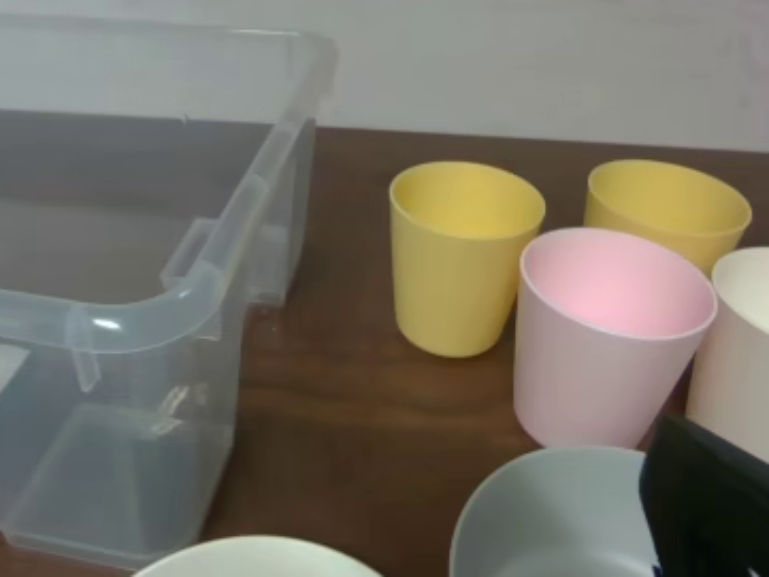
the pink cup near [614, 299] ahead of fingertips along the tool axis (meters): 0.206
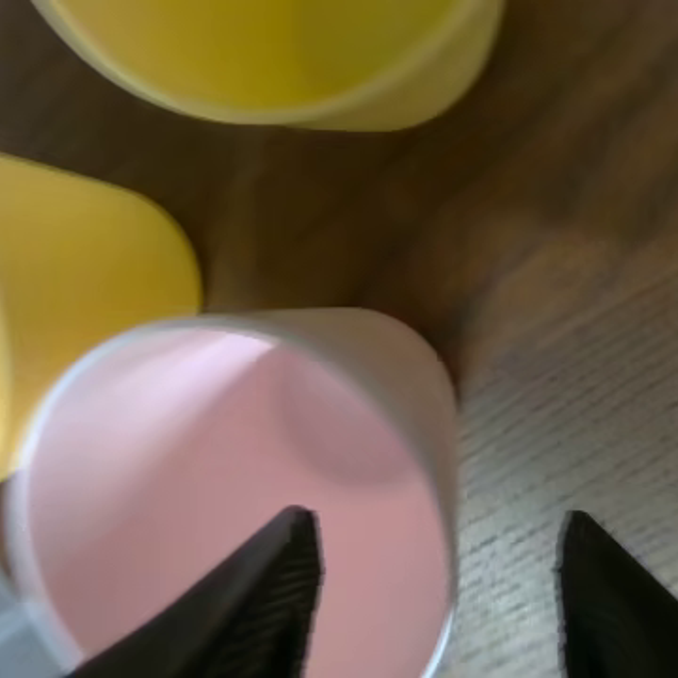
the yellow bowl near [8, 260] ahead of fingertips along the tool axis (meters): 0.025
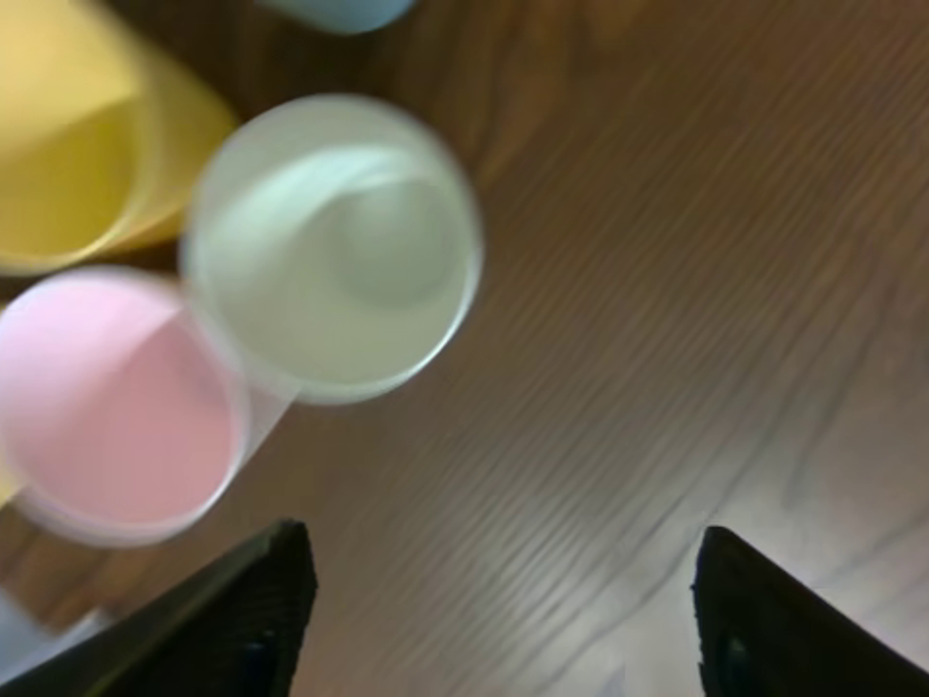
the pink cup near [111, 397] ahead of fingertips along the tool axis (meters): 0.092
